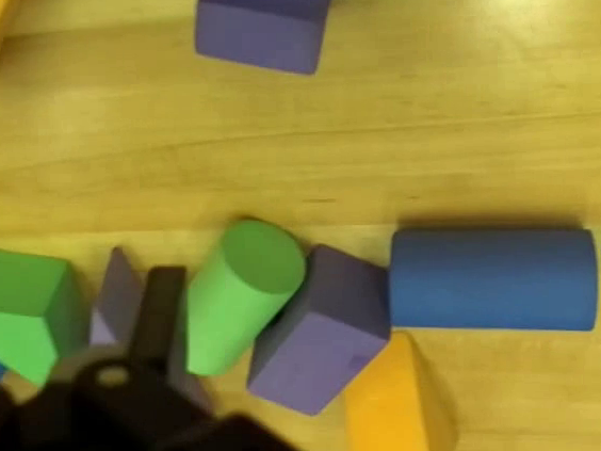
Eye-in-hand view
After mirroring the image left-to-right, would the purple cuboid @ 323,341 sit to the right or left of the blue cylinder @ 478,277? right
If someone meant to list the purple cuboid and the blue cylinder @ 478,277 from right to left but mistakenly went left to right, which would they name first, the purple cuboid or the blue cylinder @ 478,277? the purple cuboid
